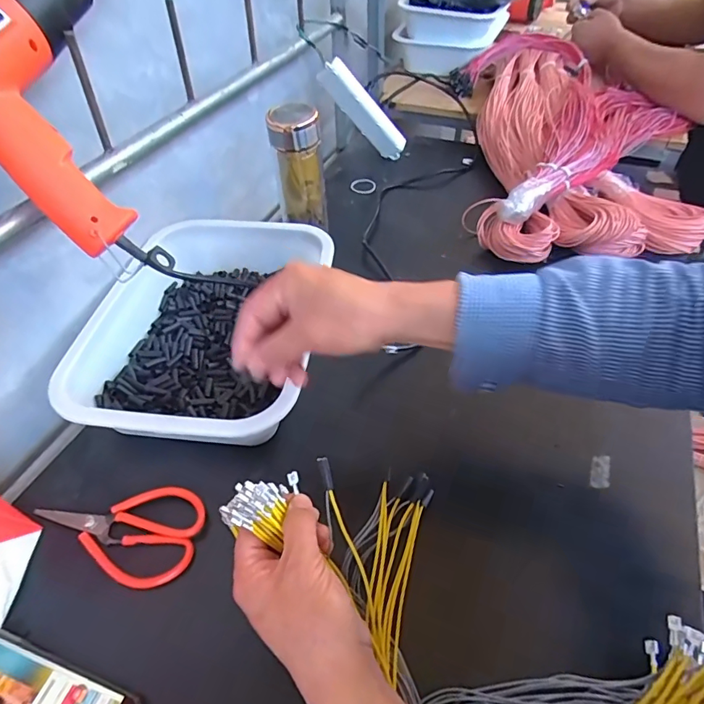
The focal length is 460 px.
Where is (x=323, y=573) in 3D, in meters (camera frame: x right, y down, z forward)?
(-0.018, 0.145, 0.304)

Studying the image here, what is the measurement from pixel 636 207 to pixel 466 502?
529 mm

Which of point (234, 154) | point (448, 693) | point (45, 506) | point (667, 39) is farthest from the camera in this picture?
point (667, 39)

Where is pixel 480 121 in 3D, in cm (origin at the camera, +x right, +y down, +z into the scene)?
(24.3, -43.5, 87.7)

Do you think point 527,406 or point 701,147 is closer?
point 527,406

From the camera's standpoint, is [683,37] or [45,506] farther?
[683,37]

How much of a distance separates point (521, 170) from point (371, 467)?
56.3 centimetres

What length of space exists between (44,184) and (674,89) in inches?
41.78

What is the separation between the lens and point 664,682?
310 mm

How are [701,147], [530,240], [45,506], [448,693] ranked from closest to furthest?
[448,693], [45,506], [530,240], [701,147]

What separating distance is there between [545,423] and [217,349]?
0.374 m

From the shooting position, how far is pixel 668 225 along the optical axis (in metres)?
0.668

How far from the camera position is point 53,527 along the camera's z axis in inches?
16.85

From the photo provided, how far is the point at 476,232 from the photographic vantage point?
0.694 metres

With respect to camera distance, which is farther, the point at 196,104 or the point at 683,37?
the point at 683,37

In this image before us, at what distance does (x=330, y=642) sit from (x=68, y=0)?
529mm

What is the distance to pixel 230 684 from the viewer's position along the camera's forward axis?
1.210 ft

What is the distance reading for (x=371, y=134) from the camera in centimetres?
85.3

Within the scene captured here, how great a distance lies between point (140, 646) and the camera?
36.6 cm

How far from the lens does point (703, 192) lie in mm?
959

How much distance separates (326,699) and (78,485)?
1.057ft

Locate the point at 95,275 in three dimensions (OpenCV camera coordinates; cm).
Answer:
(-29.8, -8.9, 54.0)

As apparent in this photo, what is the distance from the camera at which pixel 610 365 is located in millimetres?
348
